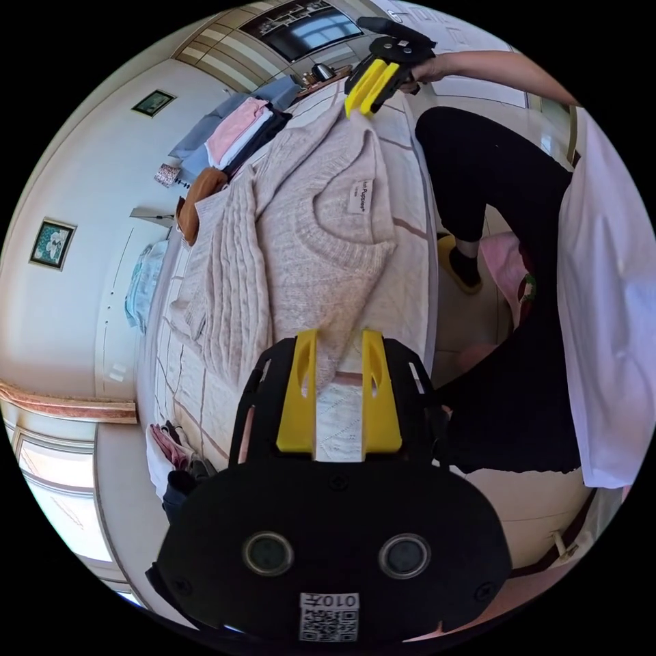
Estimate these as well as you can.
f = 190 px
The z-distance from the camera to the point at <274, 214> is 28.0 cm.
The depth of the point at <203, 312> is 35.2 cm.
Measured point to point, the point at <274, 214> and the point at <225, 412> are 35.3 cm apart.
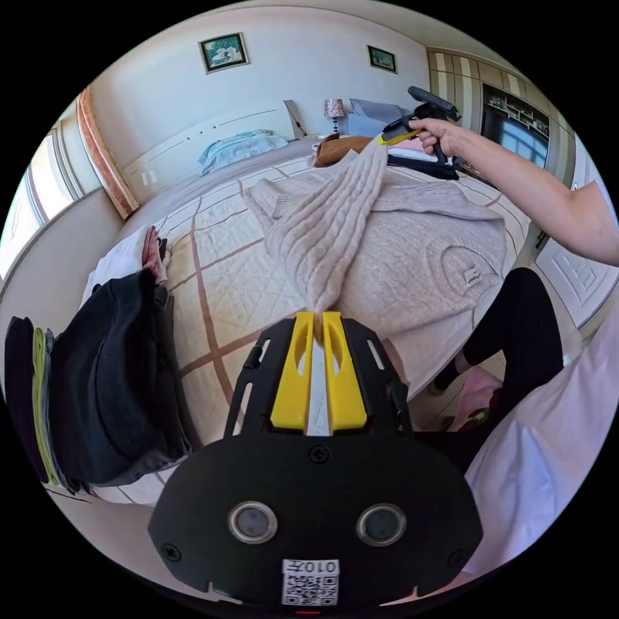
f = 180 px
The z-distance from the camera to the point at <173, 277> is 34.8 cm.
The depth of the point at <382, 301> is 23.3 cm.
Measured point to point, the point at <251, 160> and the point at <225, 407> are 160.7 cm apart.
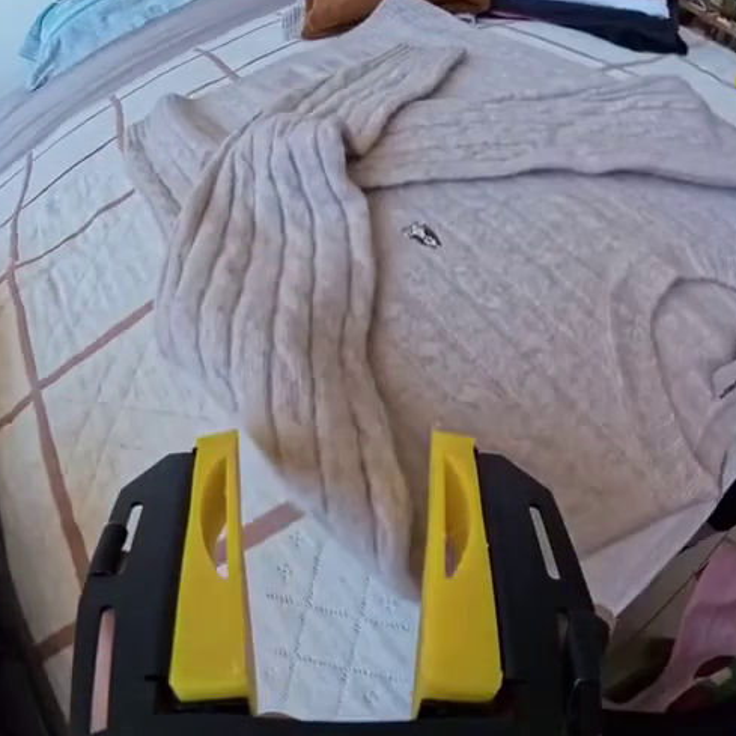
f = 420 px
The z-distance from the camera to the point at <676, 589> is 68.8 cm.
The depth of the point at <507, 303> is 25.8 cm.
Measured point to point, the point at <697, 512> and the point at <206, 143> are 54.9 cm apart.
